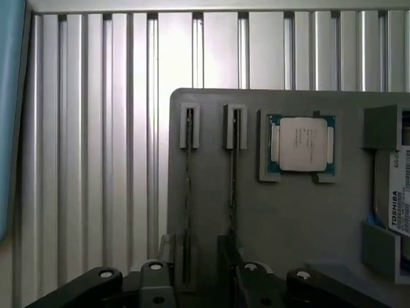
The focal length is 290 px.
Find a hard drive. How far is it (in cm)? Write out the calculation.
Pixel: (395, 200)
Opposite edges: (391, 151), (391, 229)
Span in pixels = 229 - 151 = 78 px
Actual span ≈ 5.7 cm
Depth = focal length × actual span / span in pixels = 290 × 5.7 / 78 = 21.2 cm
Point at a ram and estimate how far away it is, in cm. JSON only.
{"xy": [188, 190], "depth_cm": 23.7}
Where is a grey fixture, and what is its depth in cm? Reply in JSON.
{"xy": [292, 248], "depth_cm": 23.9}
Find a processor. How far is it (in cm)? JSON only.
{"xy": [302, 144], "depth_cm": 22.7}
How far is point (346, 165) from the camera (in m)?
0.24
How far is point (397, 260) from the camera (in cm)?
20.1
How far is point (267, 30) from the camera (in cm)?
25.1
